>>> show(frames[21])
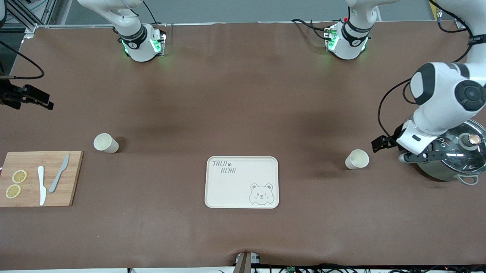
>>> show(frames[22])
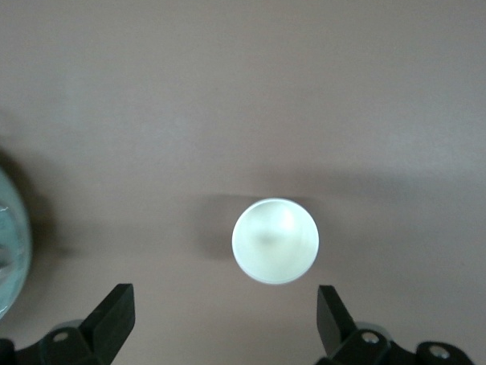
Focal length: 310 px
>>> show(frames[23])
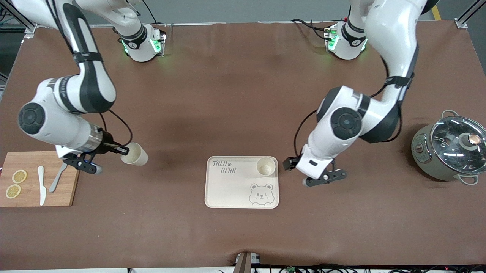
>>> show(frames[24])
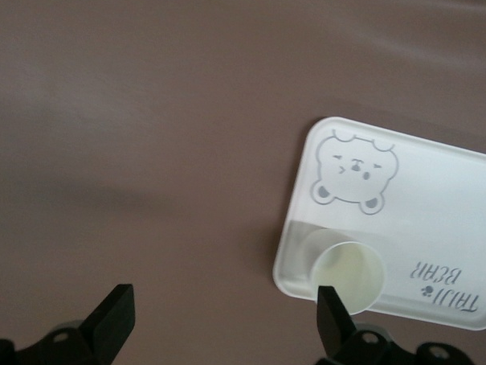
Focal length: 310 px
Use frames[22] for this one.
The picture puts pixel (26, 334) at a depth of 37 centimetres.
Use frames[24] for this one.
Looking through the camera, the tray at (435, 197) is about 38 centimetres away.
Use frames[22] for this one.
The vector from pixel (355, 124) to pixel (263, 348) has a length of 28 centimetres.
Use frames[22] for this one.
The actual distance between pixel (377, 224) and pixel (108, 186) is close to 31 centimetres.
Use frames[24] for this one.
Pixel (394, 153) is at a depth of 37 centimetres.
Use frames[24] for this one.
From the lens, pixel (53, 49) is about 34 centimetres away.
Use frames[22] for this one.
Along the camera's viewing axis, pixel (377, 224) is 36 centimetres out.
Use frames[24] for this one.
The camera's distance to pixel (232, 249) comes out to 38 centimetres.
